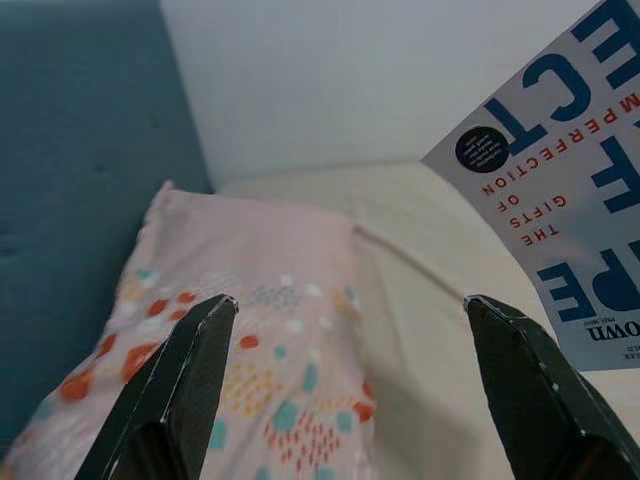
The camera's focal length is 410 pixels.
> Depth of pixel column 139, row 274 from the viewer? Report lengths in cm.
53.8
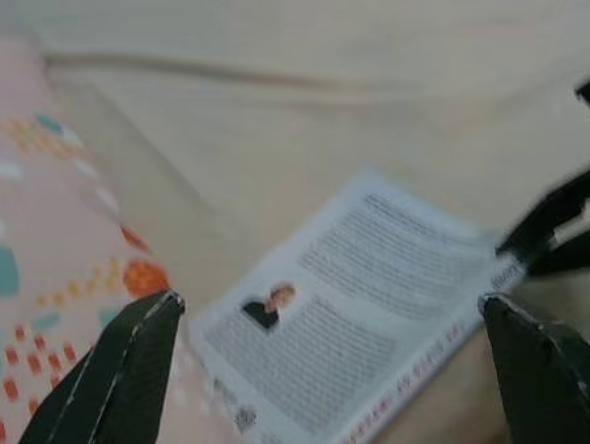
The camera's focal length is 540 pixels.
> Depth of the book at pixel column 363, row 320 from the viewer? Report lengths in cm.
31.8
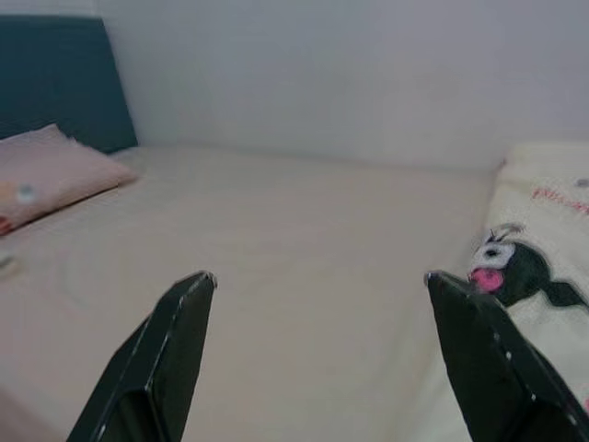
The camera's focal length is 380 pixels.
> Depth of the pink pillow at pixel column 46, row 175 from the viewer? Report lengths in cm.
94.0
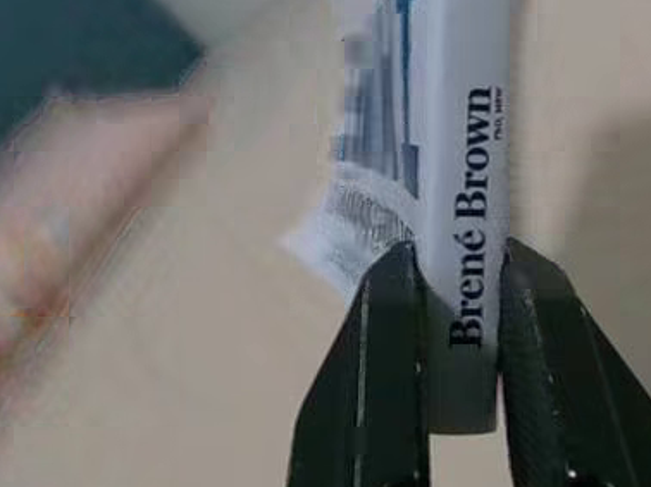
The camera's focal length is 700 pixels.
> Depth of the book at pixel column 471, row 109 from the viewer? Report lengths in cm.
8.4
